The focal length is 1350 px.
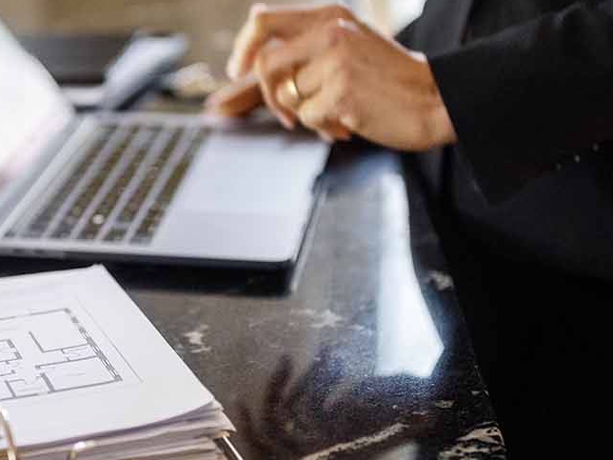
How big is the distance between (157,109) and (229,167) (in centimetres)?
29

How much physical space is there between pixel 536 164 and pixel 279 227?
0.20 metres

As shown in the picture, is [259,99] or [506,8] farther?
[259,99]

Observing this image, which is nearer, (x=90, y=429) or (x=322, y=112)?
(x=90, y=429)

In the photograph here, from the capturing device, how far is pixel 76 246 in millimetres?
991

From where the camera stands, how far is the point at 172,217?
106 centimetres

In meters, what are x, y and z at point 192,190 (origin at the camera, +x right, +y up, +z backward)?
(-0.10, 0.03, -1.13)

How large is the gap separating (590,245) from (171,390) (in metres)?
0.52

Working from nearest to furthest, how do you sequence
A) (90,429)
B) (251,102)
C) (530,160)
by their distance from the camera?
(90,429) < (530,160) < (251,102)

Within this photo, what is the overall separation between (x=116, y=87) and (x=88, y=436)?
0.87 metres

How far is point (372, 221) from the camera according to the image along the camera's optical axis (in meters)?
1.12

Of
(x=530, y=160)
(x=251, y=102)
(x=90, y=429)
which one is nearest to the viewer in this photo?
(x=90, y=429)

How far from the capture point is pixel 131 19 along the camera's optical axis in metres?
1.94

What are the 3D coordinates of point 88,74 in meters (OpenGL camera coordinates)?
(-0.24, 0.17, -1.49)

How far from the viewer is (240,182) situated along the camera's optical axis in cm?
117

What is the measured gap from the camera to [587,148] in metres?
1.05

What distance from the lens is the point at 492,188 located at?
1.05 meters

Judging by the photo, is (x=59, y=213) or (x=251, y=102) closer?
(x=59, y=213)

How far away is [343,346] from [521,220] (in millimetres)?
349

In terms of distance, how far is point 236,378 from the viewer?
80 centimetres

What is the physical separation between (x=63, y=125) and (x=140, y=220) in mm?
307

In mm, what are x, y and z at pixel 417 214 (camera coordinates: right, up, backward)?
(91, 13, -1138)

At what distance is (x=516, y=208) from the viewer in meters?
1.16
